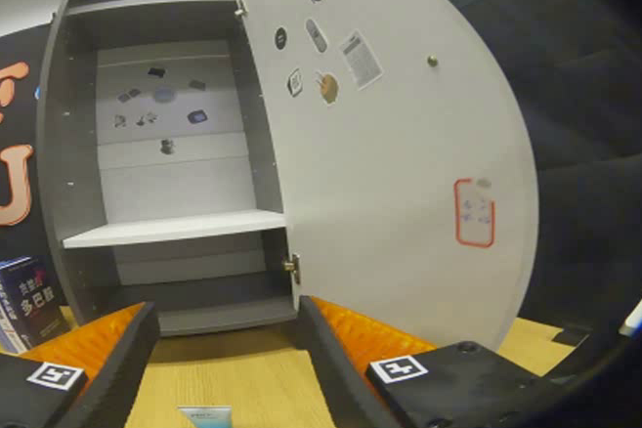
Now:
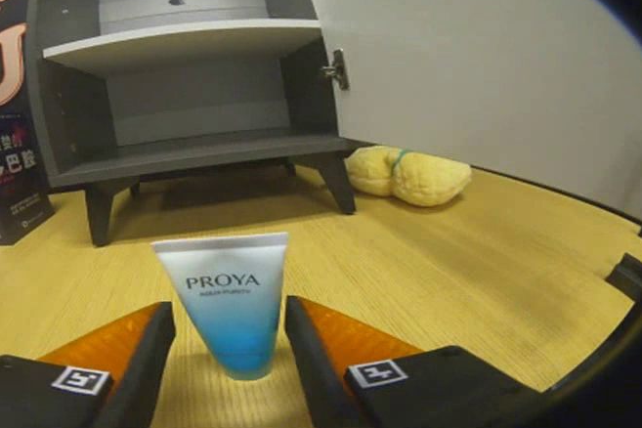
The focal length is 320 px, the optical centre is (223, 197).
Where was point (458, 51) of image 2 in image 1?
[375, 296]
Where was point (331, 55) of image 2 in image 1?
[291, 255]
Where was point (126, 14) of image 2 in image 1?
[122, 161]
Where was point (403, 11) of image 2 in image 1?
[346, 249]
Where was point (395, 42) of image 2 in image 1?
[338, 267]
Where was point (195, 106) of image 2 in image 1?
[187, 253]
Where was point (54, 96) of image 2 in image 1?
[77, 271]
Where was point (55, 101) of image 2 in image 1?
[78, 275]
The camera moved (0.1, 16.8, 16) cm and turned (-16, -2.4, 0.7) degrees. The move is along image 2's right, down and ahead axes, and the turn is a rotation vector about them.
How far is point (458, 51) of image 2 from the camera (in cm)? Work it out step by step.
Match in image 1: (375, 296)
Lens distortion: too large to triangulate
Depth ~ 17.7 cm
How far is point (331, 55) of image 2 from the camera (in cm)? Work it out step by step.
Match in image 1: (291, 255)
Lens distortion: too large to triangulate
Depth ~ 37.2 cm
